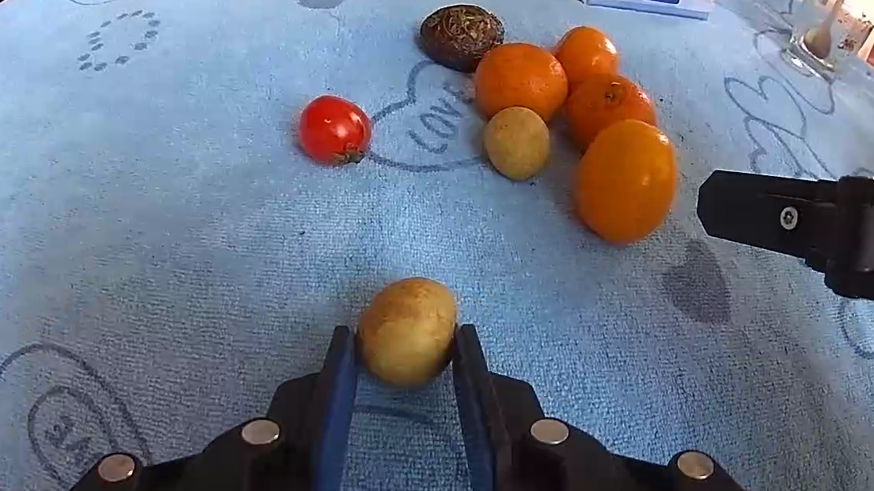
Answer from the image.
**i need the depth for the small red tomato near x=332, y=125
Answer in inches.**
The depth is 6.7 inches.

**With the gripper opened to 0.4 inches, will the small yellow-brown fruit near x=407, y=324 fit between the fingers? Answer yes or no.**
No

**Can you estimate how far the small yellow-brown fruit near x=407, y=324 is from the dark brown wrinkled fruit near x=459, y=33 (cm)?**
approx 15.7 centimeters

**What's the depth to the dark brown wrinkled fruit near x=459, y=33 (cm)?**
Maybe 21.8 centimeters.

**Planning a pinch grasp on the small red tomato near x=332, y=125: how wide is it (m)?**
0.027 meters wide.

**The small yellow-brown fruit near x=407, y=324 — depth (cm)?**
Roughly 11.1 centimeters from the viewpoint.

